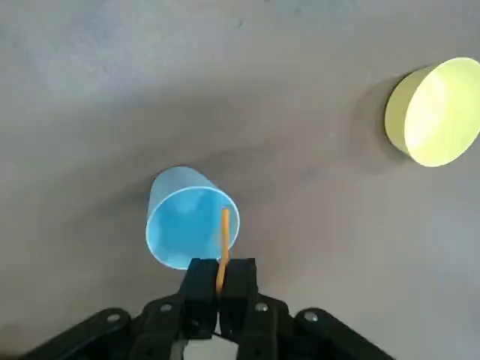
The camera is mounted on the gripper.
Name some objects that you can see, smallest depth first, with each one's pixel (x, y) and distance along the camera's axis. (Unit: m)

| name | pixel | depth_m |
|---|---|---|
| blue cup | [184, 223] | 0.297 |
| yellow cup | [432, 115] | 0.366 |

